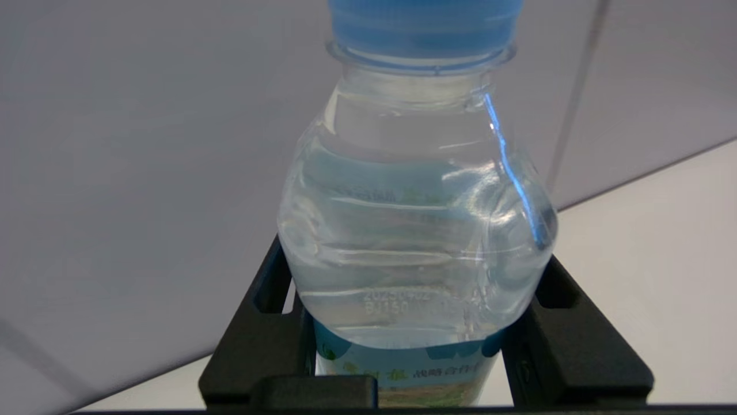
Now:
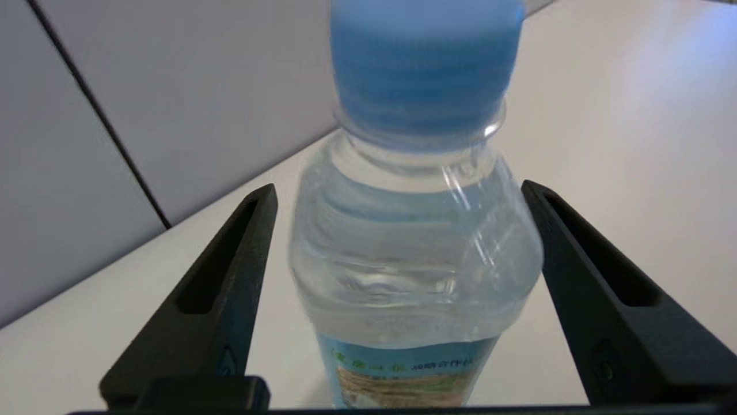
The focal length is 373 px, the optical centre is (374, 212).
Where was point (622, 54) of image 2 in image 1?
out of view
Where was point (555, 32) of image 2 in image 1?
[671, 210]
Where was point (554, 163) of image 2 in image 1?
out of view
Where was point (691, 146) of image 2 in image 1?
out of view
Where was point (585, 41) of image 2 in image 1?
[715, 239]
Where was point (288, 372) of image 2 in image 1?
out of view
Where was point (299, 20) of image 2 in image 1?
[234, 236]
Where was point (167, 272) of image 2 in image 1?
out of view
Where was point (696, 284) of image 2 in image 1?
out of view
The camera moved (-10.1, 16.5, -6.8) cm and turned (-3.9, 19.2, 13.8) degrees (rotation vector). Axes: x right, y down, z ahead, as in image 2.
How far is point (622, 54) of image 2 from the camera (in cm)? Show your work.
Match in image 1: out of view, so can't triangulate
Estimated depth: about 45.7 cm
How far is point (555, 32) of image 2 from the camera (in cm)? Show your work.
Match in image 1: (671, 210)
Lens distortion: small
With the camera's turn undone = (671, 210) rotated by (3.9, -19.2, -13.8) degrees = (497, 141)
Disparity in y = 141 - 32 = 109 px
Pixels from centre = 141 - 212 = -71 px
Depth = (focal length * move down - pixels from centre * move ahead) / disparity = (373 * 16.5 - (-71) * (-6.8)) / 109 = (6154.5 - 482.8) / 109 = 5671.7 / 109 = 52.0 cm
